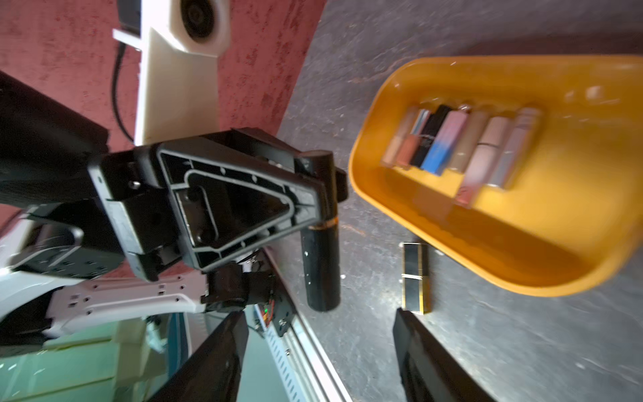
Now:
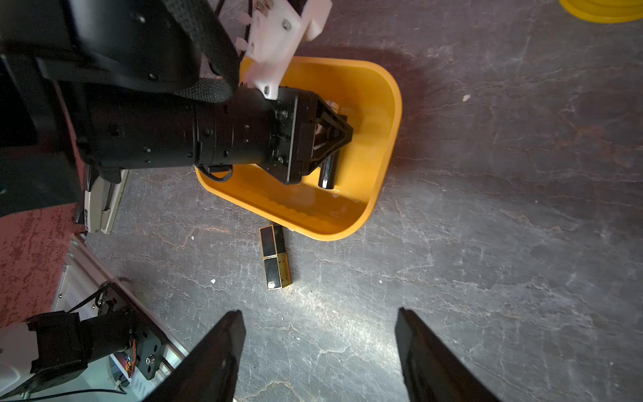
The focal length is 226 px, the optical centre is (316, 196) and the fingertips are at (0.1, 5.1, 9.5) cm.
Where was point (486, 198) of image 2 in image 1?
out of view
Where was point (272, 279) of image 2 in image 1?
[412, 301]
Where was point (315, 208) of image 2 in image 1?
[479, 238]
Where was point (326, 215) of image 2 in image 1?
[498, 250]
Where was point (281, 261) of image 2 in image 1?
[423, 284]
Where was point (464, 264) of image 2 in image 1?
out of view
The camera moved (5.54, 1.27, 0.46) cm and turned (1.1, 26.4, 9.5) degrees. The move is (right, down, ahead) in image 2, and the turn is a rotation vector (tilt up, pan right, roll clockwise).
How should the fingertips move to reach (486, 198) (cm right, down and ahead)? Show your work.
Same point in image 1: out of view, so can't triangulate
Estimated depth ≈ 21.8 cm
Right of the camera = (x - centre x) * depth / focal length = (486 - 316) * 21.8 / 226 = 16.4 cm
Down from the camera = (y - centre y) * depth / focal length = (198 - 196) * 21.8 / 226 = 0.2 cm
From the fingertips = (right, down, depth) - fingertips = (16.4, 0.2, 21.8) - (0.1, 5.1, 9.5) = (16.3, -4.9, 12.3) cm
Between the fingers? no
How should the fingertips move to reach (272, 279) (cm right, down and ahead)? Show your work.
Same point in image 1: (412, 301)
Lens distortion: small
Without the rotation = (412, 301) rotated by (-1.1, -26.4, -9.5) degrees = (318, 289)
Shift in x = 318 - 272 = 46 px
Pixels from centre = 318 - 316 = 2 px
Depth = (focal length * move right - pixels from centre * move ahead) / shift = (226 * 5.54 - 2 * 0.46) / 46 = (1252.04 - 0.92) / 46 = 1251.12 / 46 = 27.2 cm
Right of the camera ≈ -5.4 cm
Down from the camera ≈ 9.3 cm
From the fingertips = (right, down, depth) - fingertips = (-5.4, 9.3, 27.2) - (0.1, 5.1, 9.5) = (-5.5, 4.2, 17.7) cm
Between the fingers? no
